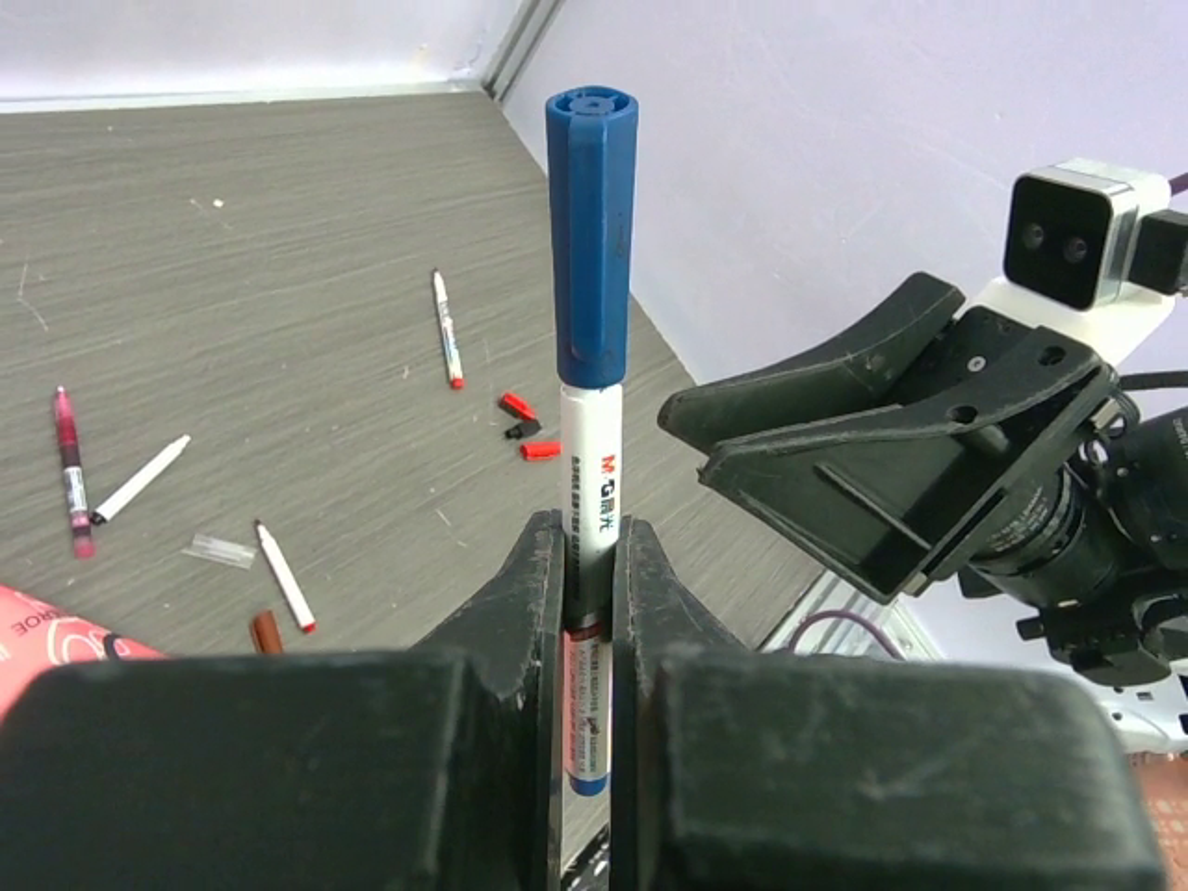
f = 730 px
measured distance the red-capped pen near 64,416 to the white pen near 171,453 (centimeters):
7
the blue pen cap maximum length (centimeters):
4
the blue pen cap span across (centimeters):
1
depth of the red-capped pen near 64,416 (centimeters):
47
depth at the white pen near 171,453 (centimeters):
50
